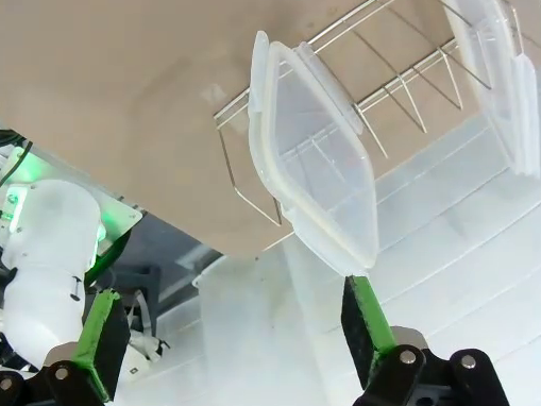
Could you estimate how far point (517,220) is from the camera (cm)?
119.3

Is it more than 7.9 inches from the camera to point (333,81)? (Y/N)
Y

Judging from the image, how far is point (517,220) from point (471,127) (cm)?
46.4

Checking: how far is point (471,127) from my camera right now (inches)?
57.5

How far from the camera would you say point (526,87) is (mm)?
187

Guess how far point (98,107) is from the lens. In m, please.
0.326

